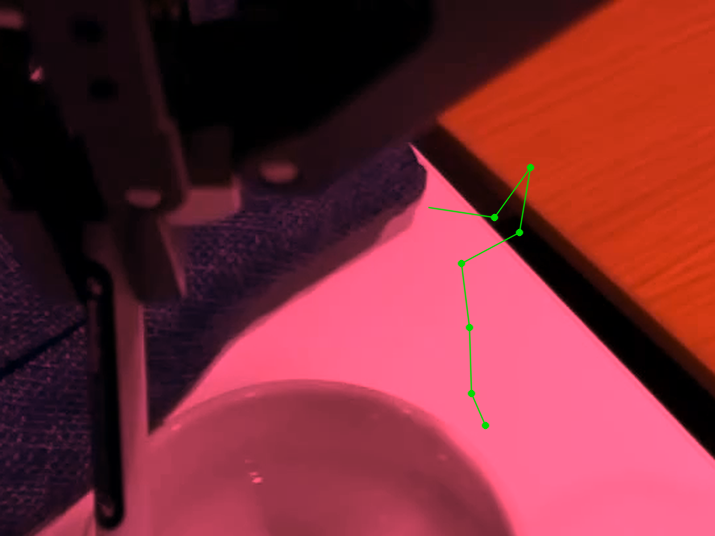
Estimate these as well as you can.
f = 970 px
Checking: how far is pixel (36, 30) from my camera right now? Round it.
~9 centimetres
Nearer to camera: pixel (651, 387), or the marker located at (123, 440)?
the marker located at (123, 440)
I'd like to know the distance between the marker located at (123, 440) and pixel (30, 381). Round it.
~22 centimetres
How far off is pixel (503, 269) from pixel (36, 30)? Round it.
~38 centimetres
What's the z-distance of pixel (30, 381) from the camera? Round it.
~36 centimetres
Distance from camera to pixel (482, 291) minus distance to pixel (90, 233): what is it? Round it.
~29 centimetres
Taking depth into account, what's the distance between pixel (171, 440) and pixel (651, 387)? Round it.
~22 centimetres
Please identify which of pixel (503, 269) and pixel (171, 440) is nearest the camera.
pixel (171, 440)
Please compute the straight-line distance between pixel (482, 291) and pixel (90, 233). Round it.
~31 centimetres
